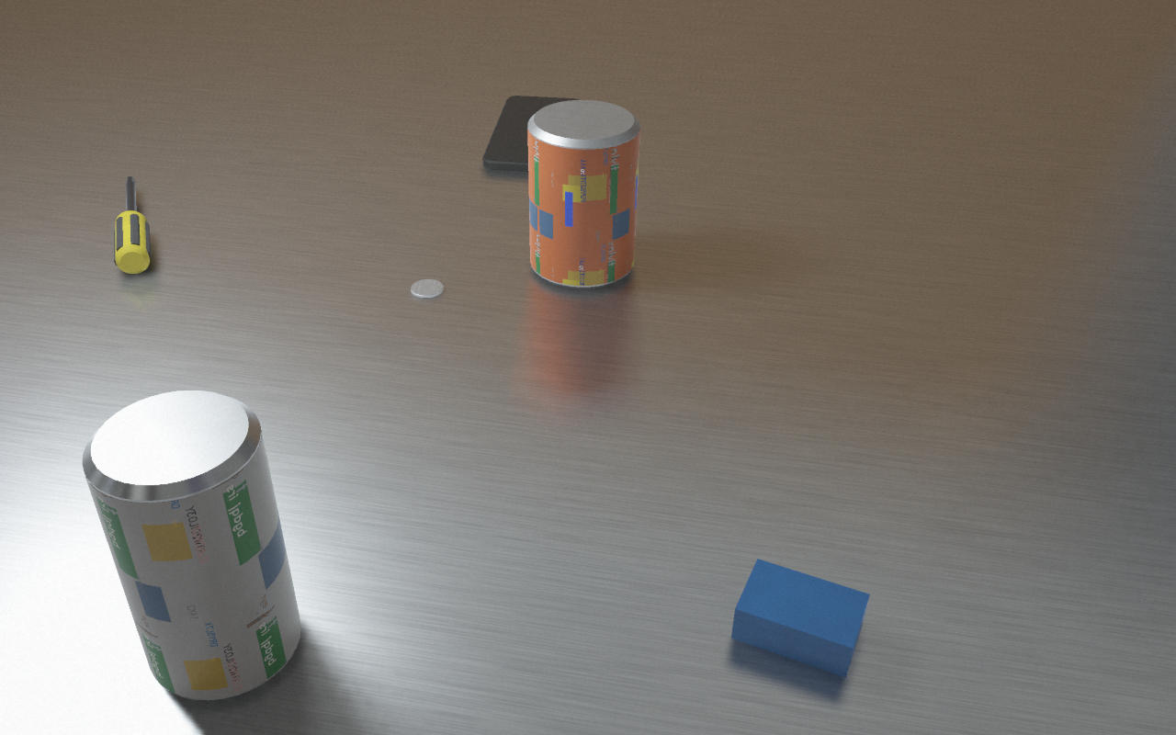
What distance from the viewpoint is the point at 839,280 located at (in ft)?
2.49

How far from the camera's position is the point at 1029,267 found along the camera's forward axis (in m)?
0.78

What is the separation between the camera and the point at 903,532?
55.4cm

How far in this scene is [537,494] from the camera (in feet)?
1.88

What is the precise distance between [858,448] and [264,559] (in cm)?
33.2

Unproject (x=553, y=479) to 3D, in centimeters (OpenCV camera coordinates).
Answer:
(-1.9, 6.0, 58.4)

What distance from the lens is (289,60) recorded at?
110.1 cm

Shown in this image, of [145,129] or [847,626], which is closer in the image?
[847,626]

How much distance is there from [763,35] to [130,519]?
3.157 ft

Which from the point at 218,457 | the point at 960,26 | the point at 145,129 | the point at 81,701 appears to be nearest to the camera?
the point at 218,457

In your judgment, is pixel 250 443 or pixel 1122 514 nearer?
pixel 250 443

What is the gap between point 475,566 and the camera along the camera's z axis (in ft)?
1.74

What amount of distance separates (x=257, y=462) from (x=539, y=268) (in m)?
0.36

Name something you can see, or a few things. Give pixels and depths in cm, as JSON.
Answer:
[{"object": "screwdriver", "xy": [131, 235], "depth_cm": 75.0}, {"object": "can", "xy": [196, 540], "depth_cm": 40.8}]

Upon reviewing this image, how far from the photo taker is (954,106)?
3.369ft

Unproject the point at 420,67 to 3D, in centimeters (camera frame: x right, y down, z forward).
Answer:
(-16.9, -30.2, 109.0)

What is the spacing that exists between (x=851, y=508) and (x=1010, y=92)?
658mm

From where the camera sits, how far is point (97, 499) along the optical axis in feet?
1.32
